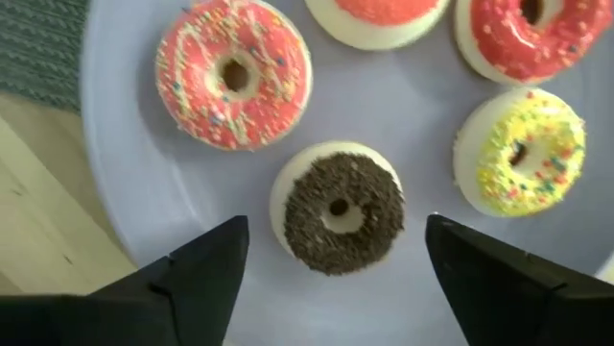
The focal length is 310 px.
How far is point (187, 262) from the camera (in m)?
0.069
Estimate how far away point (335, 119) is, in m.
0.124
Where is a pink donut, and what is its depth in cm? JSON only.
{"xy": [233, 62], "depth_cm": 10.7}
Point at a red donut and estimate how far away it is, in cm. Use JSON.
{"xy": [516, 51], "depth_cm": 10.1}
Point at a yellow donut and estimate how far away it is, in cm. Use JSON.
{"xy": [519, 149], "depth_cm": 11.8}
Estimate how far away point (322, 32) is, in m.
0.115
